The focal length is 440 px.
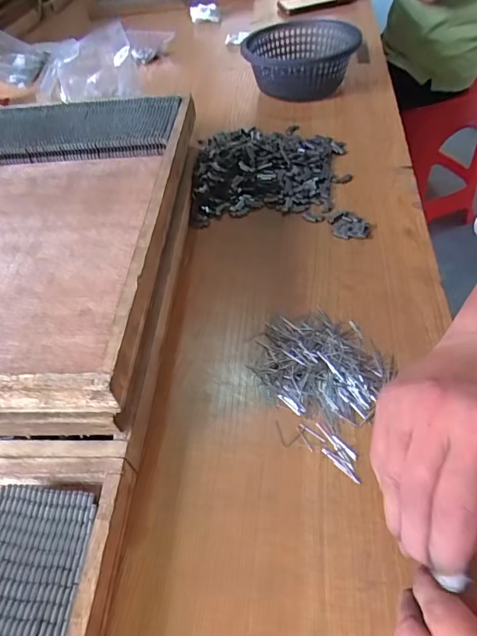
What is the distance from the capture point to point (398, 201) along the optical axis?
47.1 centimetres

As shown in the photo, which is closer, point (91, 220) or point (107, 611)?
point (107, 611)

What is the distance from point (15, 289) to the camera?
0.34 meters

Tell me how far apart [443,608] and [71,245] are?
1.136ft

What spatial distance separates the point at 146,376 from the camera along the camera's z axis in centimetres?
32.6

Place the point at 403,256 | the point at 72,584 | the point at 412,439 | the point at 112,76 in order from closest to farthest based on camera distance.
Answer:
the point at 412,439 → the point at 72,584 → the point at 403,256 → the point at 112,76

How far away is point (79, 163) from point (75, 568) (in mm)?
382

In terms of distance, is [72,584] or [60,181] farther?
[60,181]

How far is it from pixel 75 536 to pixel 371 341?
251 millimetres

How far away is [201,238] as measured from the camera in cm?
46.5

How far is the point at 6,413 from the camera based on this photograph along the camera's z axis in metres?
0.27

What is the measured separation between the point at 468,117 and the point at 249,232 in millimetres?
1155

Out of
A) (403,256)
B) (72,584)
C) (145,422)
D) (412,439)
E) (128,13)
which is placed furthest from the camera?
(128,13)

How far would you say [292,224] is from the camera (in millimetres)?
468

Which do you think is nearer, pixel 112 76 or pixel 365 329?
pixel 365 329

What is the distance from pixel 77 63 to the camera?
49.8 cm

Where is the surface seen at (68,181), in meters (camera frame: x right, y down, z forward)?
(-0.171, -0.137, 0.441)

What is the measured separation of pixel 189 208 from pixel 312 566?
0.35 m

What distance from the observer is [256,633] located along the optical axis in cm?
23.6

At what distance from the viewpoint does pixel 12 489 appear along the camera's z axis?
0.27 meters

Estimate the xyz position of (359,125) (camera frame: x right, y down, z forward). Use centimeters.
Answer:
(16.3, -26.0, 59.1)

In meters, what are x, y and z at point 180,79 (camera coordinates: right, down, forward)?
(-0.116, -0.471, 0.866)

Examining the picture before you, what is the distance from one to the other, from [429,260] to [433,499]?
27.1 cm
